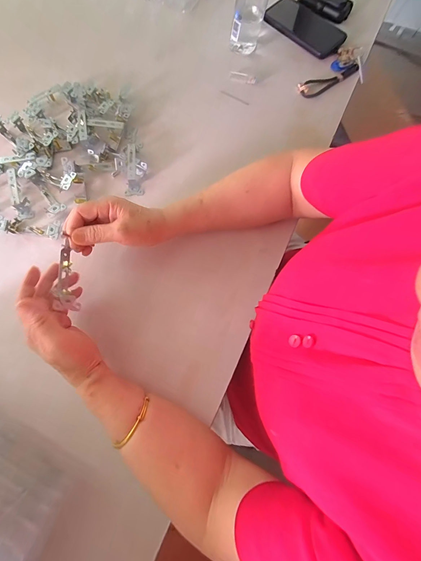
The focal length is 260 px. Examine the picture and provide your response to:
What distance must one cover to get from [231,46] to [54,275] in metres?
0.57

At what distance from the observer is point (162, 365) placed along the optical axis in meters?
0.40

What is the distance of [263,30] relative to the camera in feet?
1.74

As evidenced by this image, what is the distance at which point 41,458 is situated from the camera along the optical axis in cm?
32.4

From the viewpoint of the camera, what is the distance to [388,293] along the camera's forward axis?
0.760ft

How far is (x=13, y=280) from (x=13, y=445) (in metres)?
0.23

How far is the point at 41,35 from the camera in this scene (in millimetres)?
449

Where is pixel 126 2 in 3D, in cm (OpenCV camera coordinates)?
(-18.3, -59.8, 49.2)

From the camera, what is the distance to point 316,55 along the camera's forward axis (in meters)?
0.54

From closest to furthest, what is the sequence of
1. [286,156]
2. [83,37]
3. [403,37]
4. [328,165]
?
[328,165] < [286,156] < [83,37] < [403,37]

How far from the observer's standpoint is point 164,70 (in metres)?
0.49

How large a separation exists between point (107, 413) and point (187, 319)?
0.548ft

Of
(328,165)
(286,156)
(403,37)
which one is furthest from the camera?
(403,37)

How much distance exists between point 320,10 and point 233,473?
0.87m

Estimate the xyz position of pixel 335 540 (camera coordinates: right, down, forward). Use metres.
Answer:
(0.086, 0.186, 0.225)

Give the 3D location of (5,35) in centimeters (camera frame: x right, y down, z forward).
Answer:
(-42.9, -51.2, 45.0)

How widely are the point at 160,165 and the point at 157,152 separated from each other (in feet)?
0.09

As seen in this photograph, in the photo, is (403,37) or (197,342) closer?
(197,342)

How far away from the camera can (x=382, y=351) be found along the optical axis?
22.5cm

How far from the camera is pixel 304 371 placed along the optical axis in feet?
0.89

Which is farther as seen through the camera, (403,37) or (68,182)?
(403,37)

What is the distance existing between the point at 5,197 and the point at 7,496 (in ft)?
1.36

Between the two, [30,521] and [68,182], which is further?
[68,182]
